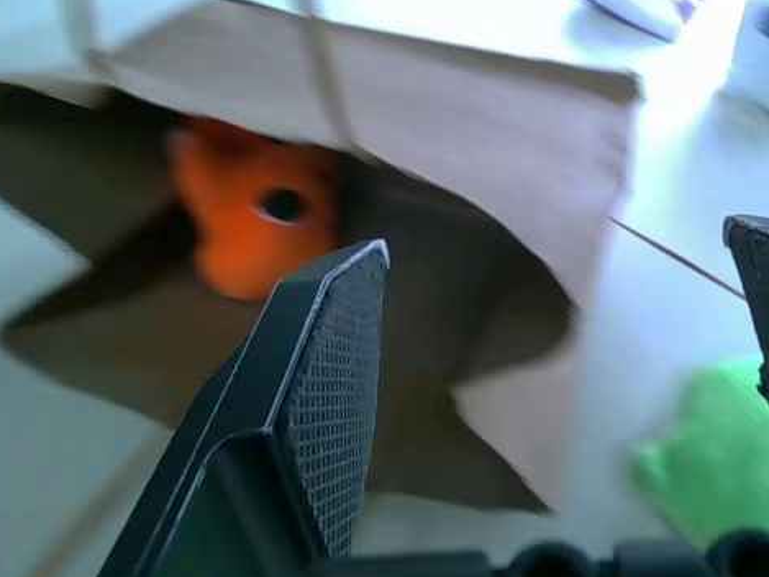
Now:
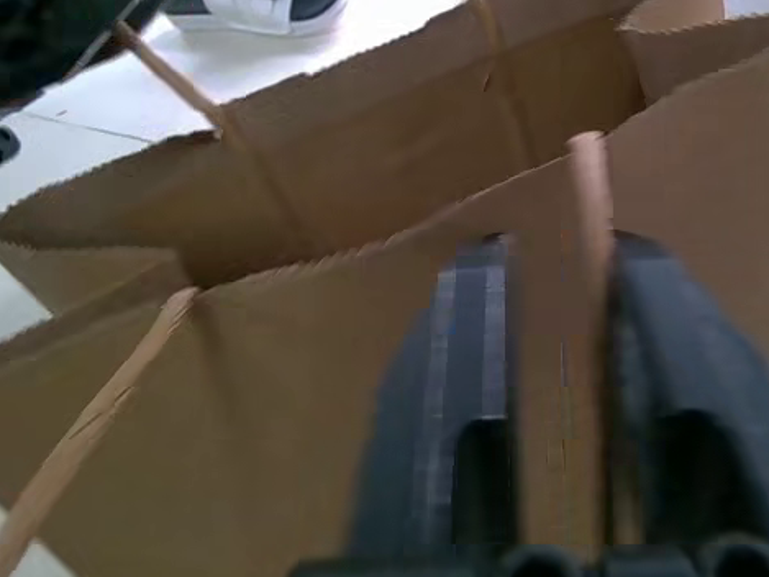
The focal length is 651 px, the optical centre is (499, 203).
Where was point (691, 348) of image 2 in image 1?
on the gripper
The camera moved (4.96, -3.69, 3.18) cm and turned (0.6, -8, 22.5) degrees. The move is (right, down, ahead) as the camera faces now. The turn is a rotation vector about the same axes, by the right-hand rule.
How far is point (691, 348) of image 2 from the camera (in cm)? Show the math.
Same point in image 1: it moves with the camera, so can't triangulate
Depth by eye ≈ 6.9 cm
